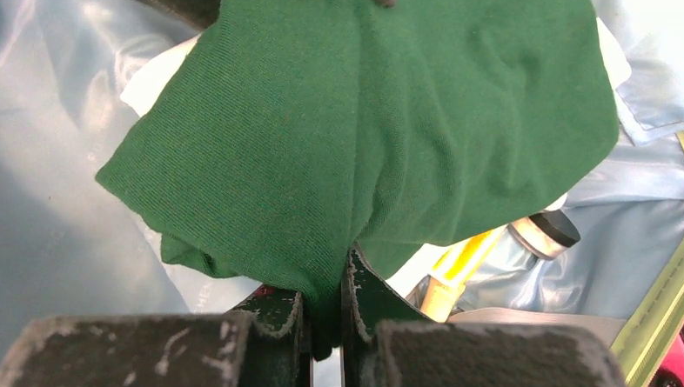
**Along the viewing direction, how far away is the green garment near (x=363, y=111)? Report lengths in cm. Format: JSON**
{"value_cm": 12.4}

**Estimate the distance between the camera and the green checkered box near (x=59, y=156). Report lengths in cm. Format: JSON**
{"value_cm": null}

